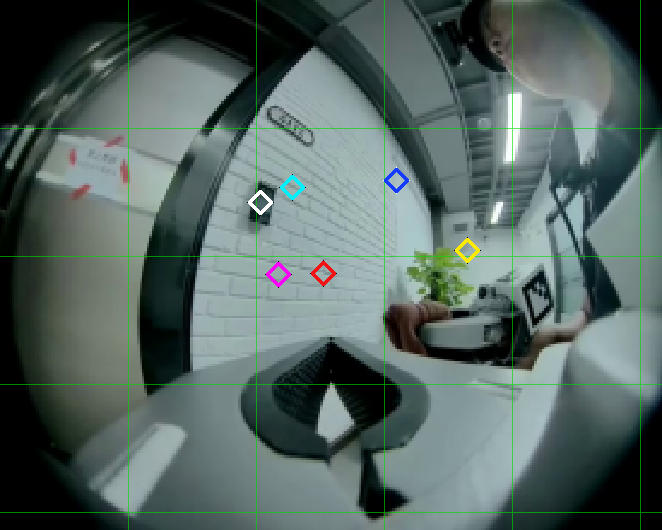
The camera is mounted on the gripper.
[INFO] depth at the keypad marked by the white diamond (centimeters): 48.3
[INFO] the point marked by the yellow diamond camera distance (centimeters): 312.7
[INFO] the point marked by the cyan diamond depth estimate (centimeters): 60.9
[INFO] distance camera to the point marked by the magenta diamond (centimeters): 55.4
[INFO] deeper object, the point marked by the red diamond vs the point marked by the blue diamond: point marked by the blue diamond
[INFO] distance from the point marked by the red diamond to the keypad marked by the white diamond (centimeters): 39.9
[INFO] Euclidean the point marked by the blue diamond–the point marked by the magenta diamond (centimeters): 177.3
